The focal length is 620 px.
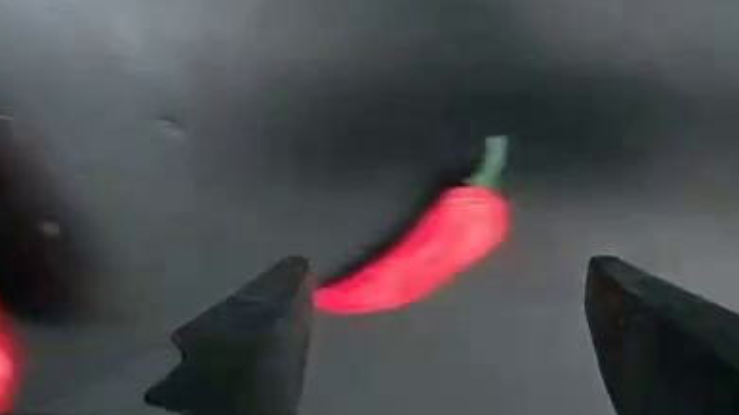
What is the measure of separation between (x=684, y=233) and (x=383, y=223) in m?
0.072

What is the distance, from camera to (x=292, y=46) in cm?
14.4

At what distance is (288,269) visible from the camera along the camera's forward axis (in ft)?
0.328

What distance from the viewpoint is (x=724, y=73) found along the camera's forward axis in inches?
5.12

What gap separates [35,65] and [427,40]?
3.84 inches

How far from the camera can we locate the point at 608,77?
0.441ft

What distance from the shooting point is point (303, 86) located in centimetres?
14.7

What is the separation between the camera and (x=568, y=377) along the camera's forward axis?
159 mm

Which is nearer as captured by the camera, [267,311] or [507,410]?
[267,311]

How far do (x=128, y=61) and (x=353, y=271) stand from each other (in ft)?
0.247

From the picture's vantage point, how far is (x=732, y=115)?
13.2cm

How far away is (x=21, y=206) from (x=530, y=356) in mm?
140

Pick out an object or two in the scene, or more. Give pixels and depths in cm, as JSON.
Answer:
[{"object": "small red chili", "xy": [419, 250], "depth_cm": 14.4}]

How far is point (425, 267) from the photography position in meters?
0.145

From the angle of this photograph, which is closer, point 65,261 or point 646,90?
point 646,90

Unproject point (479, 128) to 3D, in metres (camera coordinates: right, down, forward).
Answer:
(0.026, -0.018, 0.143)

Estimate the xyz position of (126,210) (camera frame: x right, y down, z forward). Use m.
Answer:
(-0.063, 0.001, 0.165)

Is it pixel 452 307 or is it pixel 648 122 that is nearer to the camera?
pixel 648 122
